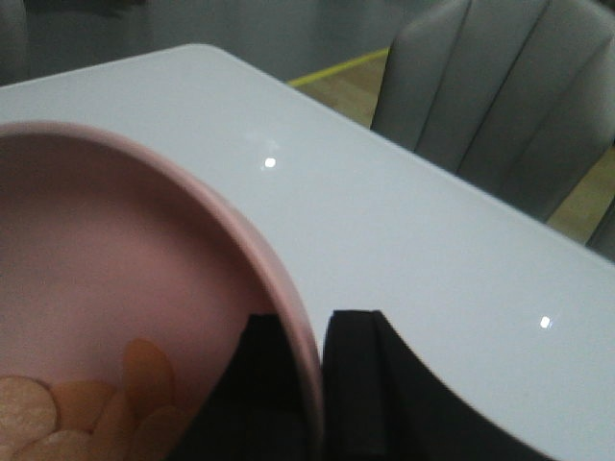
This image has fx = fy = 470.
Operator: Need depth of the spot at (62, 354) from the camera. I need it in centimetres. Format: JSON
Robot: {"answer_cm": 15.3}
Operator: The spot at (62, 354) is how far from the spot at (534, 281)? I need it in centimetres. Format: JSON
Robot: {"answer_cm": 48.9}
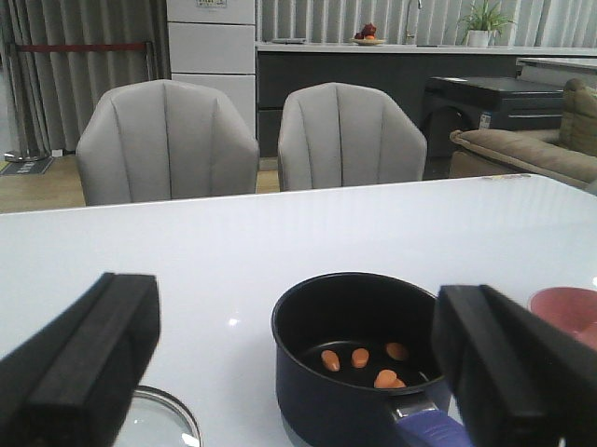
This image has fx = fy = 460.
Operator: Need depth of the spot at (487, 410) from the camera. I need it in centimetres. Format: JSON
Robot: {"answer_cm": 7.9}
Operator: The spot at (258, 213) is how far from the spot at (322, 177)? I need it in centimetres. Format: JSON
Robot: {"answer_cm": 56.5}
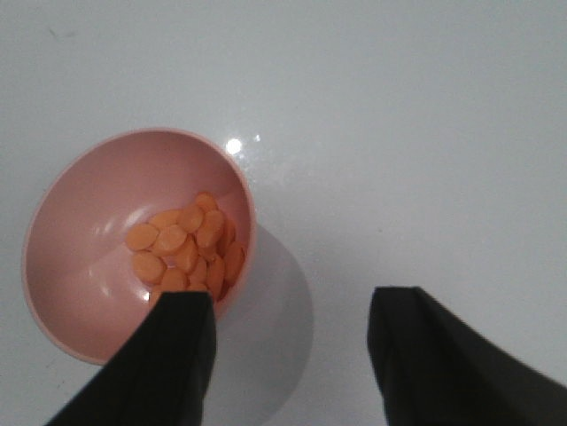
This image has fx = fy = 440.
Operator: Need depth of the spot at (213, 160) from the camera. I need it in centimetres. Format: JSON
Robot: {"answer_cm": 26.1}
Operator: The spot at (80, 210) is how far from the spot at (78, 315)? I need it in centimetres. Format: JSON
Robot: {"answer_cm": 6.5}
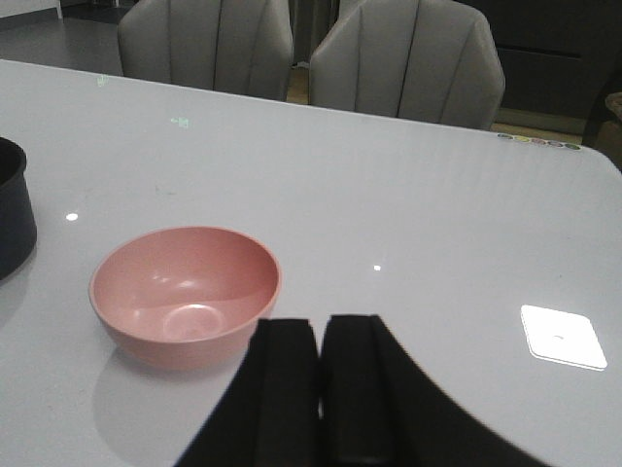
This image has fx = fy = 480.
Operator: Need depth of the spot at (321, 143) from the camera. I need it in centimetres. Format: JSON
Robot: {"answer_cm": 74.3}
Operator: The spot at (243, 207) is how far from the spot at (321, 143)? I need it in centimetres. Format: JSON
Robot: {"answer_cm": 23.3}
